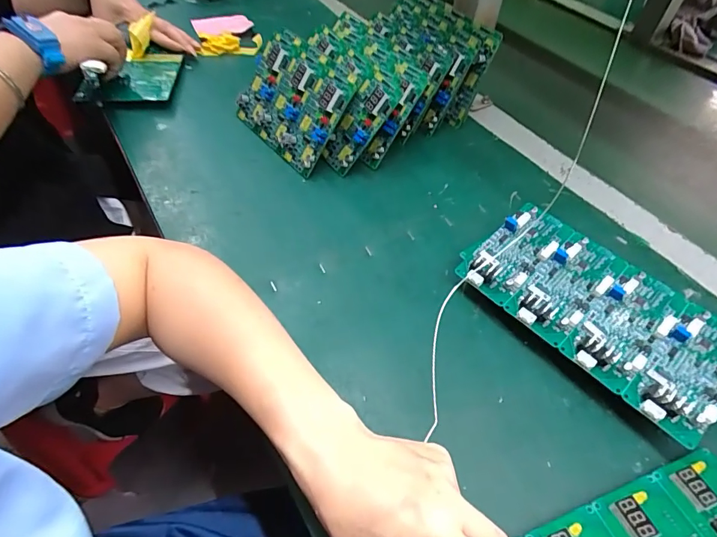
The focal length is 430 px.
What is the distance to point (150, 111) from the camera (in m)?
0.517

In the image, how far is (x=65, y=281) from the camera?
24.0 centimetres

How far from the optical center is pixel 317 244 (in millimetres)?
400

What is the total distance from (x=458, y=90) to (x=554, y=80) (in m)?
0.192

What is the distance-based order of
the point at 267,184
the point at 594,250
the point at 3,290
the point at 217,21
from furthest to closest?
the point at 217,21 > the point at 267,184 > the point at 594,250 > the point at 3,290

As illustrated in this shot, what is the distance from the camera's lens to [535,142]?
20.30 inches

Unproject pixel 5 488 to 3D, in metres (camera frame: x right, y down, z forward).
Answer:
(-0.160, 0.100, 0.202)

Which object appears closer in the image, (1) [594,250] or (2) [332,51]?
(1) [594,250]

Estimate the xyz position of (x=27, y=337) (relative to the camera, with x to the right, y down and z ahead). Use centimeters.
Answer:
(-16.3, 3.4, 21.9)

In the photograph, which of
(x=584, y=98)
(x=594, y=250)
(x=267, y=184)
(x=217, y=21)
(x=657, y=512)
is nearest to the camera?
(x=657, y=512)

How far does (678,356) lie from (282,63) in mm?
460

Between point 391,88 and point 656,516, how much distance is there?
41.0 cm

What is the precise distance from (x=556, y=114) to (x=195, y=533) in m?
0.651

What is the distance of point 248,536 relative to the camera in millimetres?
405

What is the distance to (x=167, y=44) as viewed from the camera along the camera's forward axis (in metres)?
0.581

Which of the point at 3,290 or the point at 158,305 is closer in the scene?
the point at 3,290

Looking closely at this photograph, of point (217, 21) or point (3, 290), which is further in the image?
point (217, 21)

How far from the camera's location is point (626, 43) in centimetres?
74.4

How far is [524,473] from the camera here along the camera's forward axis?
0.927 feet

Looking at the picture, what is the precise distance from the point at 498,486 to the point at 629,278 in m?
0.192

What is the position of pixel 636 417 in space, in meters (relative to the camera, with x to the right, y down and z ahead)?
(0.203, 0.109, 0.305)

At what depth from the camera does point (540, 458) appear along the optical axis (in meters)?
0.288

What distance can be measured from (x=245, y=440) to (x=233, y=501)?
642mm
